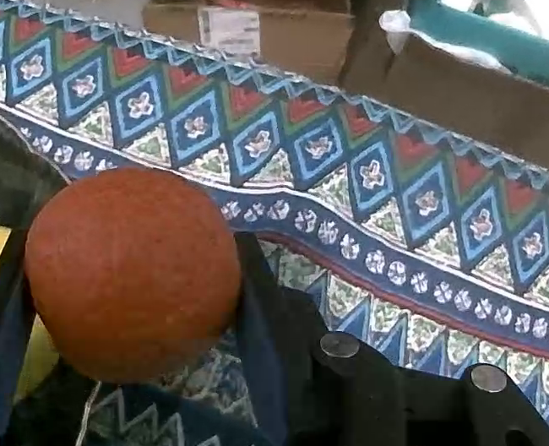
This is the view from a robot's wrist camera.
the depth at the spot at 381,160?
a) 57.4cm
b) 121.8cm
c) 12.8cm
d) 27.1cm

d

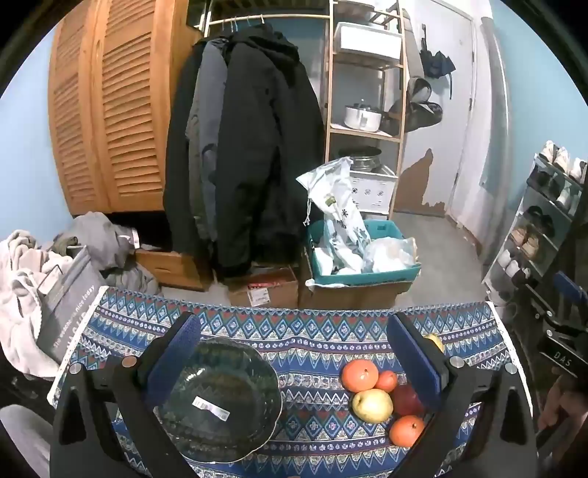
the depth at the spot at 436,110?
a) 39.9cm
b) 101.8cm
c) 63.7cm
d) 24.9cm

c

